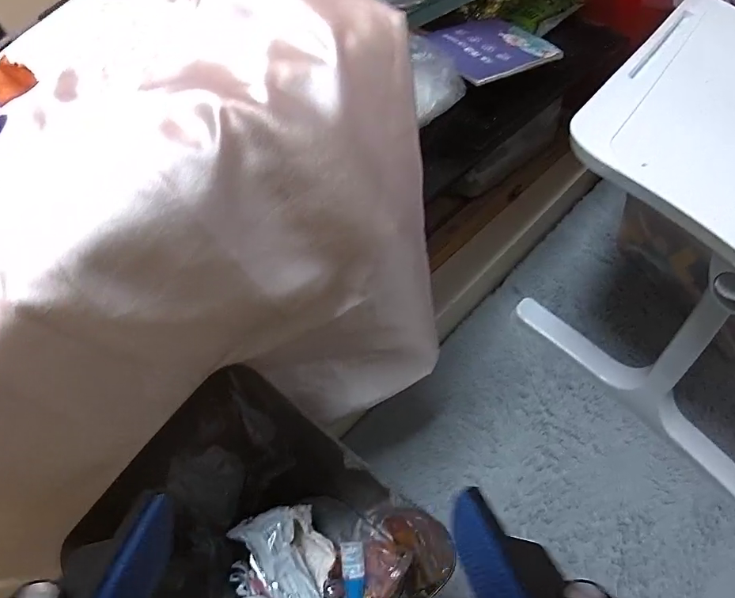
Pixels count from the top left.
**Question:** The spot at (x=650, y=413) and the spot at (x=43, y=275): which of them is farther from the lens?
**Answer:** The more distant is the spot at (x=650, y=413).

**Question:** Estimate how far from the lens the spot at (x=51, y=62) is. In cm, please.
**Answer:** It's 31.4 cm away.

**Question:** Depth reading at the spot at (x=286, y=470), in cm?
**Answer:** It's 41.7 cm away.

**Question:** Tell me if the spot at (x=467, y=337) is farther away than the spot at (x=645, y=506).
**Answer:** yes

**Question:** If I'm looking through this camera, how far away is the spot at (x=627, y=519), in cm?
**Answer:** 41.2 cm, roughly.

